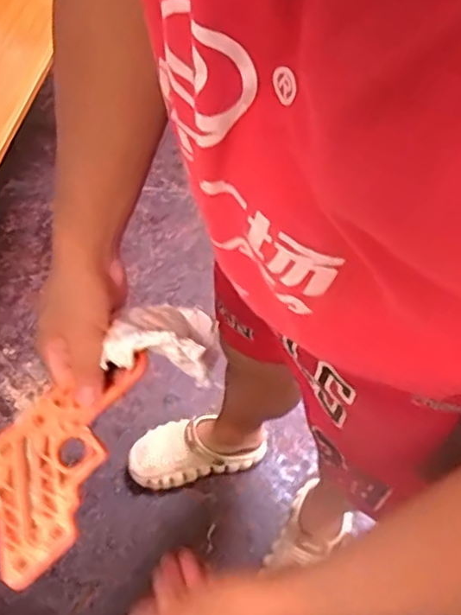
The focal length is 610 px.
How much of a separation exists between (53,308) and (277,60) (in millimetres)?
269

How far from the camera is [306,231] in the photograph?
31.1cm

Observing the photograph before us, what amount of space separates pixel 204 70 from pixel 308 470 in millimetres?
1088

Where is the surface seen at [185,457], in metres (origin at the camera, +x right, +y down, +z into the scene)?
(-0.091, 0.291, 1.212)

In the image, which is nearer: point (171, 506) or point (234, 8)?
point (234, 8)

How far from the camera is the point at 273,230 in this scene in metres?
0.332

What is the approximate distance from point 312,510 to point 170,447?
30.0 centimetres

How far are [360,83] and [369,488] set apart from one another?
0.523m

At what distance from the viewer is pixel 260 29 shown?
25.4 centimetres

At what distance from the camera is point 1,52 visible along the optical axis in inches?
48.93

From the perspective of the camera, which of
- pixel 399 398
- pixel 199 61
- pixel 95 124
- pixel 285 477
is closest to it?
pixel 199 61

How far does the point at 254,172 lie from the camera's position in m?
0.317

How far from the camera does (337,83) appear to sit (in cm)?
21.7

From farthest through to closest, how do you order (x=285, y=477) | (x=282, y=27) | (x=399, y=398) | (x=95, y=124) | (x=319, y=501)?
(x=285, y=477) → (x=319, y=501) → (x=399, y=398) → (x=95, y=124) → (x=282, y=27)

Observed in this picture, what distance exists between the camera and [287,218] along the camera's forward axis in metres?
0.316

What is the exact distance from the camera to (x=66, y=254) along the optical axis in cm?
45.6

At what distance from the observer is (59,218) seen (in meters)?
0.449

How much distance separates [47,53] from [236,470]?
3.053ft

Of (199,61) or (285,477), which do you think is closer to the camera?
(199,61)

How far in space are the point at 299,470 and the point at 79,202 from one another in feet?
3.087

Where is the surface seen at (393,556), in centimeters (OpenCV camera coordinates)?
(9.8, 15.1, 38.9)

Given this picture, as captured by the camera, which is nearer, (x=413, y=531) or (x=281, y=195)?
(x=281, y=195)

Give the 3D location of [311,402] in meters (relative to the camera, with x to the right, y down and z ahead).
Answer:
(0.079, 0.094, 0.623)
